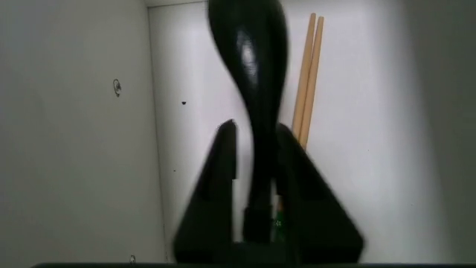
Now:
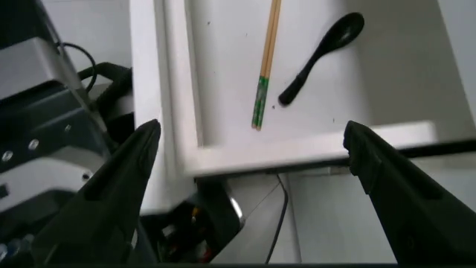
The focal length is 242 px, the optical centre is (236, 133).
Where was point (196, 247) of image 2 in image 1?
out of view
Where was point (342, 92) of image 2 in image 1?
[408, 253]
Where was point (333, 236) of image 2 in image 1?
out of view
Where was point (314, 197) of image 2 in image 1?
out of view
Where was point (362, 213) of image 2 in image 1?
out of view
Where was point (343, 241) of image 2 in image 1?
out of view
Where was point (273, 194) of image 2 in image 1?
out of view
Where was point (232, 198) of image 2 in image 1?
out of view
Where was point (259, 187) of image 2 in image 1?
out of view
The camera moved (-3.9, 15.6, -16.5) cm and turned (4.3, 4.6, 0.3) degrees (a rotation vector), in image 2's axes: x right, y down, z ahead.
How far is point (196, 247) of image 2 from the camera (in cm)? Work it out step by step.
Same point in image 1: out of view, so can't triangulate
Estimated depth ≈ 48.9 cm
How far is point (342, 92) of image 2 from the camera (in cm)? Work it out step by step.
Same point in image 1: (408, 253)
Lens distortion: small
With the camera's turn undone = (408, 253) rotated by (-4.3, -4.6, -0.3) degrees = (387, 269)
Shift in y = 269 − 92 = 177 px
Pixels from centre = 269 − 133 = 136 px
Depth = (focal length × move down − pixels from centre × move ahead) / shift = (242 × 15.6 − 136 × (-16.5)) / 177 = (3775.2 − (-2244)) / 177 = 6019.2 / 177 = 34.0 cm
